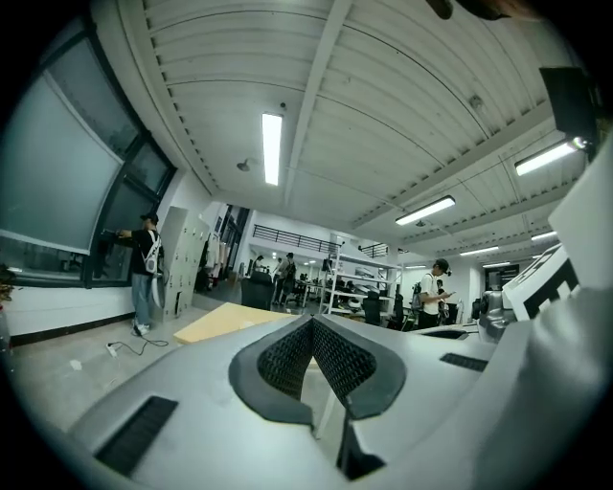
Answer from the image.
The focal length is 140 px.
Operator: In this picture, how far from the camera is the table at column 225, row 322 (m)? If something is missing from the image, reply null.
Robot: About 0.92 metres.
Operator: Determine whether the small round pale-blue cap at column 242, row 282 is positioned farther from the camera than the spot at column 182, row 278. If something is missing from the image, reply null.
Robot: null
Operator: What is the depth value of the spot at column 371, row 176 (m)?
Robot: About 2.01 metres.
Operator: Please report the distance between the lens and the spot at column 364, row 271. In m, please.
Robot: About 3.33 metres.
